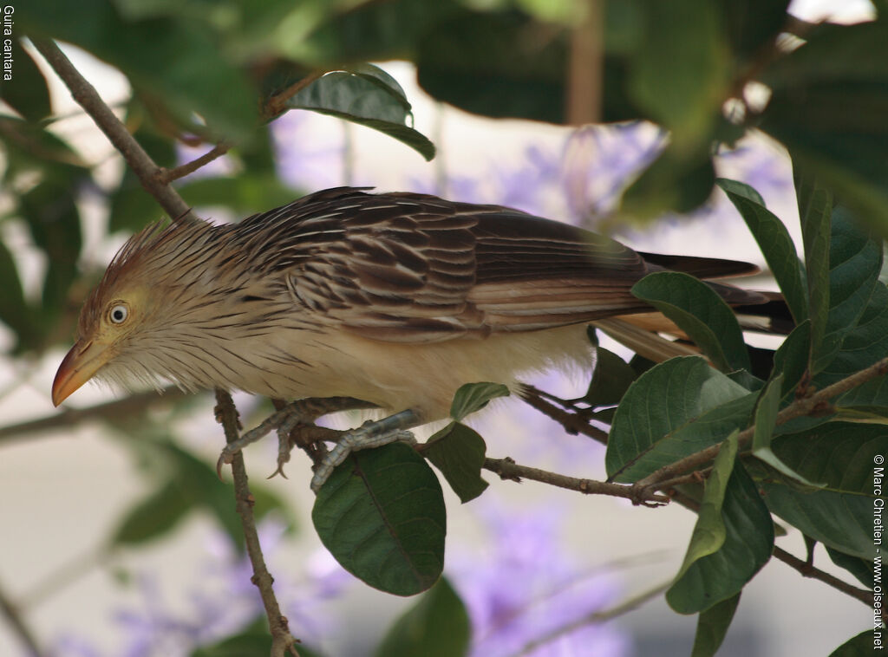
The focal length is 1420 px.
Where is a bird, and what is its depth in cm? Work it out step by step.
Location: (361, 299)
Endpoints: (78, 321), (754, 267)
Apparent size = sqrt((754 - 78)^2 + (321 - 267)^2) = 678 px
Physical size: about 24.8 cm
Depth = focal length * physical size / apparent size = 1420 * 24.8 / 678 = 51.9 cm
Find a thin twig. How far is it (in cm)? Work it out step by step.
Location: (114, 131)
Endpoints: (40, 40), (186, 217)
Apparent size = sqrt((186 - 40)^2 + (217 - 40)^2) = 229 px
Physical size: about 7.7 cm
Depth = focal length * physical size / apparent size = 1420 * 7.7 / 229 = 47.7 cm
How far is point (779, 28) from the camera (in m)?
0.480
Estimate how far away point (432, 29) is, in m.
0.492
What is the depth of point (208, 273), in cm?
54.4
